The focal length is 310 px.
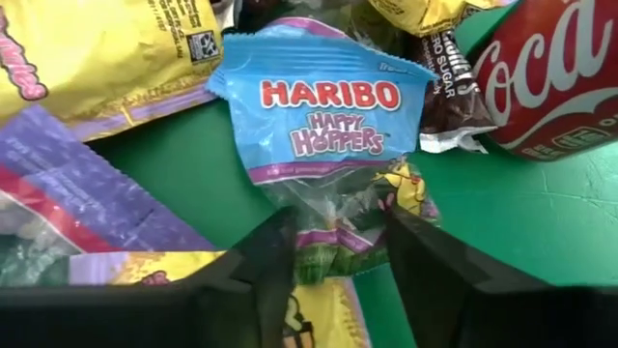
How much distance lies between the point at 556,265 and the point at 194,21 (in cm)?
16.7

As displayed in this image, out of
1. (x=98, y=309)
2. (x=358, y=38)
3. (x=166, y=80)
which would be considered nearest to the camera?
(x=98, y=309)

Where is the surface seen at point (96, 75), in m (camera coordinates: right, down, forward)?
(-0.059, -0.027, 0.086)

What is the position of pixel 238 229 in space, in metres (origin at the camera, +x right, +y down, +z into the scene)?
(-0.024, 0.019, 0.107)

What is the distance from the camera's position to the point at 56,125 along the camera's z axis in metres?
0.080

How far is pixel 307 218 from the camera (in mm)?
98

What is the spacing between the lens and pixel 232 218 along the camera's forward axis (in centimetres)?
10.7

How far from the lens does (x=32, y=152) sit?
0.078m

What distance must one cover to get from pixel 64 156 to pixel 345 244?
0.081 metres

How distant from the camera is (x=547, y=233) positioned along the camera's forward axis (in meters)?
0.131

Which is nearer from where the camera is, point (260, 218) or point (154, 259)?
point (154, 259)

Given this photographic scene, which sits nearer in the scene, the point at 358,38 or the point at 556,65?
the point at 556,65

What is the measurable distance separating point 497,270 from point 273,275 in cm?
4.8

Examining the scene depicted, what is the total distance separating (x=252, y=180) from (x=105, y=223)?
1.70 inches

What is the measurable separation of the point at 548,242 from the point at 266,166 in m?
0.122

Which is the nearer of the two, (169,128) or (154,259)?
(154,259)

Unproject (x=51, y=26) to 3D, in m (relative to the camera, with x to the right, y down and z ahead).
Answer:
(-0.066, -0.038, 0.079)

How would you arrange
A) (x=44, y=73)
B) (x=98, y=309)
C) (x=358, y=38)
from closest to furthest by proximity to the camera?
(x=98, y=309), (x=44, y=73), (x=358, y=38)

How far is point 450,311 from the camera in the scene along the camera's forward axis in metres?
0.065

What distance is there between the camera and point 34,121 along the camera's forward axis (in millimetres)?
78

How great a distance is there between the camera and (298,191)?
9.9cm

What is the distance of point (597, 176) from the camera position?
0.145 meters

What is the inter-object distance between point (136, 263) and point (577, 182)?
0.181 metres
